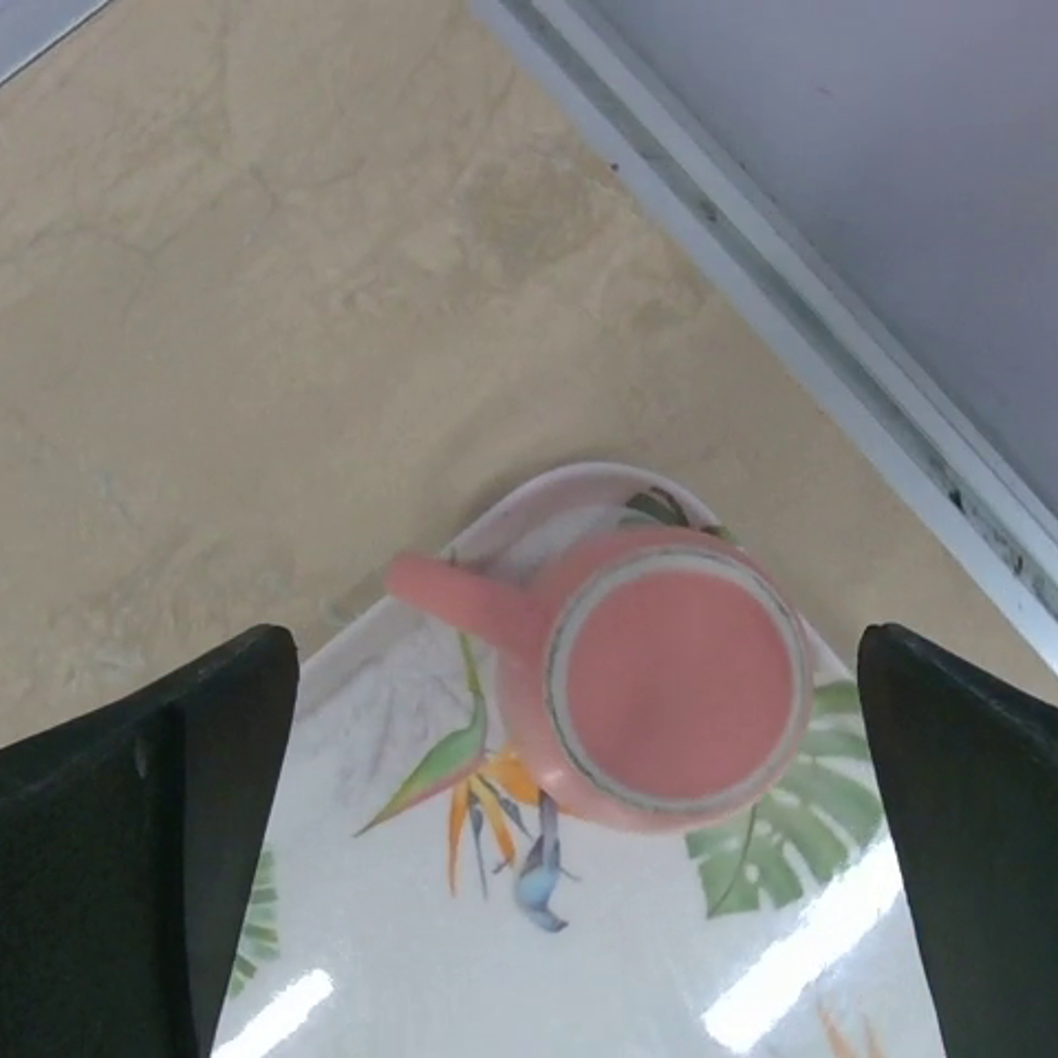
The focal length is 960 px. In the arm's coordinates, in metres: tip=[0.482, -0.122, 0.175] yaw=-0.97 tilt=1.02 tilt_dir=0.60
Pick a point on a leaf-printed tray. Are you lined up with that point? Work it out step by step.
Leaf-printed tray: pixel (474, 926)
Spot straight below the gripper: (577, 648)
Offset right in the picture: about -0.031 m
Offset up in the picture: about -0.083 m
Picture right, in the arm's axes = (cos(yaw), sin(yaw)) = (cos(-0.97), sin(-0.97)) = (0.565, -0.825)
Picture up, in the arm's axes = (-sin(yaw), cos(yaw)) = (0.825, 0.565)
Move = offset right * picture right + offset up * picture up = -0.031 * (0.565, -0.825) + (-0.083) * (0.825, 0.565) = (-0.086, -0.021) m
Target = tip + move = (0.482, -0.122) + (-0.086, -0.021) = (0.396, -0.143) m
Length of the move = sqrt((-0.086)^2 + (-0.021)^2) = 0.089 m
Lined up (within 0.02 m)? 0.089 >= 0.02, so no
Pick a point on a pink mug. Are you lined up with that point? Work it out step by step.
Pink mug: pixel (649, 644)
Spot straight below the gripper: (577, 648)
Offset right in the picture: about 0.016 m
Offset up in the picture: about 0.001 m
Picture right, in the arm's axes = (cos(yaw), sin(yaw)) = (cos(-0.97), sin(-0.97)) = (0.565, -0.825)
Picture up, in the arm's axes = (-sin(yaw), cos(yaw)) = (0.825, 0.565)
Move = offset right * picture right + offset up * picture up = 0.016 * (0.565, -0.825) + 0.001 * (0.825, 0.565) = (0.010, -0.013) m
Target = tip + move = (0.482, -0.122) + (0.010, -0.013) = (0.492, -0.135) m
Length of the move = sqrt(0.010^2 + (-0.013)^2) = 0.016 m
Lined up (within 0.02 m)? 0.016 < 0.02, so yes
